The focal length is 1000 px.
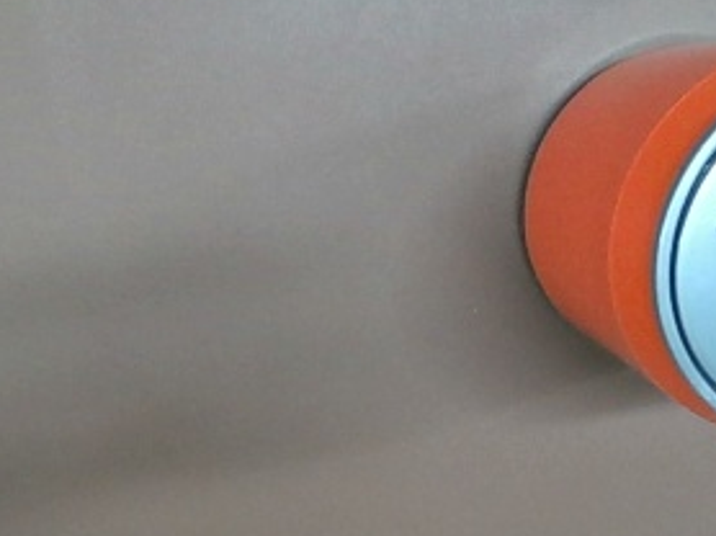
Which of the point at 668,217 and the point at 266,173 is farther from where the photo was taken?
the point at 266,173

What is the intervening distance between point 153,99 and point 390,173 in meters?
0.15

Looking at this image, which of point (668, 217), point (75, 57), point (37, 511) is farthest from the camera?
point (37, 511)

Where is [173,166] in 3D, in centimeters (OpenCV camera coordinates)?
(-11.1, -6.0, 60.2)

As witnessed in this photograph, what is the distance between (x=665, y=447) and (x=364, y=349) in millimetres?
208

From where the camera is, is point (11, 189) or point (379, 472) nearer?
point (11, 189)

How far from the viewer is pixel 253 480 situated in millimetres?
641

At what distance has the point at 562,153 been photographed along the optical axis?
55.1cm

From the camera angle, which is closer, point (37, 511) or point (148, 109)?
point (148, 109)

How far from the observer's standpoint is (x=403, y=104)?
23.80 inches

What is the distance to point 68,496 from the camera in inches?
24.98

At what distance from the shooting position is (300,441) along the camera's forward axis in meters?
0.64

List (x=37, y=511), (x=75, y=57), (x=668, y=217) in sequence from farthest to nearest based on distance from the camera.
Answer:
(x=37, y=511)
(x=75, y=57)
(x=668, y=217)

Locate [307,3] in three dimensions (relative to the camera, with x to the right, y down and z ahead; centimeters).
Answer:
(-3.0, -15.0, 59.1)

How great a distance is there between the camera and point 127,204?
604 mm

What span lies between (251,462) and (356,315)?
11.9 cm

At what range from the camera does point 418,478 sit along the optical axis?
0.65 meters

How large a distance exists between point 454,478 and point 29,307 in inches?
11.55

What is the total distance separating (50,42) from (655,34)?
35.2cm

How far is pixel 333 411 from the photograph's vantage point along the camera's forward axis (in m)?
0.64

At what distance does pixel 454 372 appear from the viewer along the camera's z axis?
63.6cm

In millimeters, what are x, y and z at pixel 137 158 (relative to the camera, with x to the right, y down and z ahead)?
(-133, -65, 600)

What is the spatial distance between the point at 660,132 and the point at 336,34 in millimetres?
221
